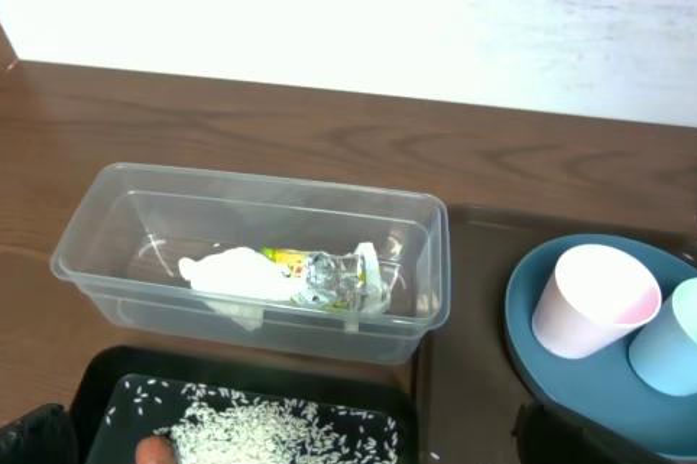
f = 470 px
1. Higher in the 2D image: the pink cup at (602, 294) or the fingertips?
The pink cup at (602, 294).
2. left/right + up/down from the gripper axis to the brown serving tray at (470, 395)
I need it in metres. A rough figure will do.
Right 0.15 metres; down 0.21 metres.
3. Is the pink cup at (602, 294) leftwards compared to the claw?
No.
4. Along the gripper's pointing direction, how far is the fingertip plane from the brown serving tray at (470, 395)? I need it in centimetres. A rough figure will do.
24 centimetres.
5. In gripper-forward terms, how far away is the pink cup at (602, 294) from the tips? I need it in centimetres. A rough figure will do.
26 centimetres.
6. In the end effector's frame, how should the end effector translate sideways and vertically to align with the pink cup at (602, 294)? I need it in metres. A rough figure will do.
Right 0.25 metres; down 0.12 metres.
